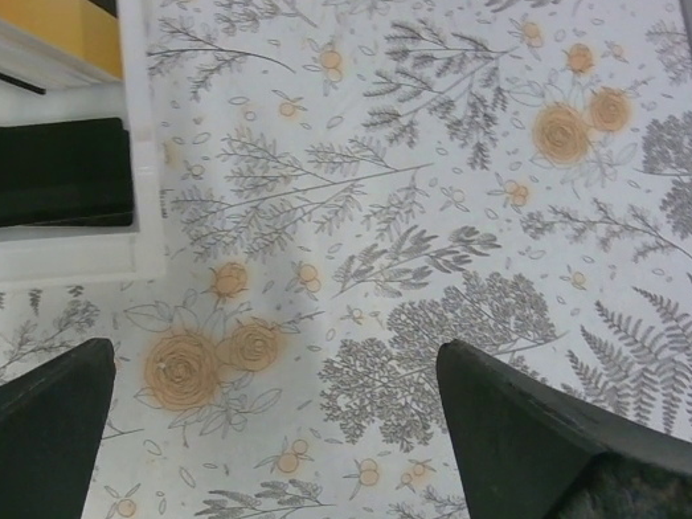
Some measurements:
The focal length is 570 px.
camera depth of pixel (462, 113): 371mm
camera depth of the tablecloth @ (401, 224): 350mm
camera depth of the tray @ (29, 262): 252mm
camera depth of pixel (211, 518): 296mm
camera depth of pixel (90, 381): 125mm
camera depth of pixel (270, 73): 339mm
